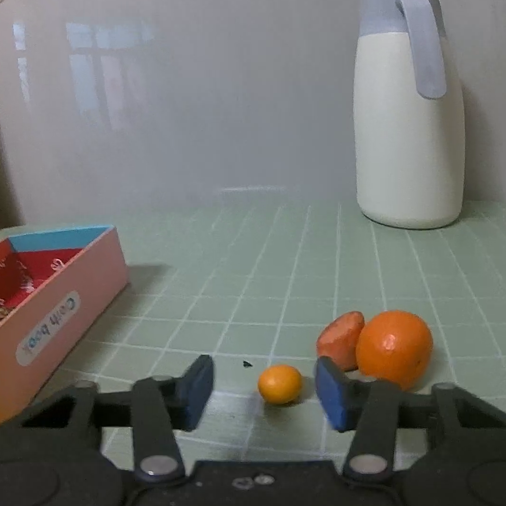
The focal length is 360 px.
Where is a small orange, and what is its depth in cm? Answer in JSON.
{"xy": [279, 384], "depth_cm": 17.2}
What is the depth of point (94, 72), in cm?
47.5
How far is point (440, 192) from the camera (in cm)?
33.4
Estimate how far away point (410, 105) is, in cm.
29.3
